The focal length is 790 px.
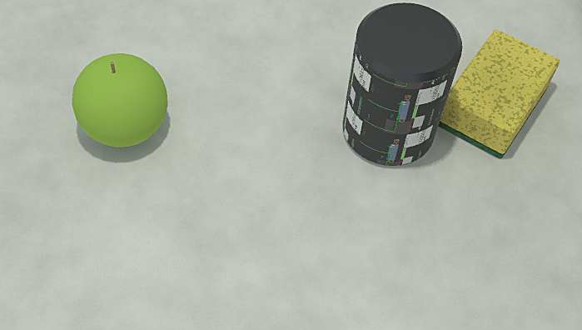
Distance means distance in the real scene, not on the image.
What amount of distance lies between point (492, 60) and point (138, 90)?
0.922 feet

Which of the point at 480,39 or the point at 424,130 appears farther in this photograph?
the point at 480,39

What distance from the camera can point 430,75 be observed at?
1.748ft

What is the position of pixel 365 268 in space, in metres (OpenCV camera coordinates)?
(0.053, 0.075, 0.572)

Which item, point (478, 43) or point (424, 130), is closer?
point (424, 130)

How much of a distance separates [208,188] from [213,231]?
37 mm

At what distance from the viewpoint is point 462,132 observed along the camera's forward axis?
2.073 ft

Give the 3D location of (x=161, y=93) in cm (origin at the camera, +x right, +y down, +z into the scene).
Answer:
(-9.7, -5.4, 59.4)

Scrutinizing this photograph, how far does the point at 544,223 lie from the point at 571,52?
18.0 centimetres

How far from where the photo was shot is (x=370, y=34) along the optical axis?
1.802 ft

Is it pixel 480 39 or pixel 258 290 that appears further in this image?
pixel 480 39

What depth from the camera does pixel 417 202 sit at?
0.605m

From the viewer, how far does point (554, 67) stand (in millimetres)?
636

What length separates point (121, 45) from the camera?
0.680m

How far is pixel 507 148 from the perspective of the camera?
629mm

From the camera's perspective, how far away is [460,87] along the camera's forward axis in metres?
0.620

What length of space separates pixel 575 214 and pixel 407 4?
0.673 ft
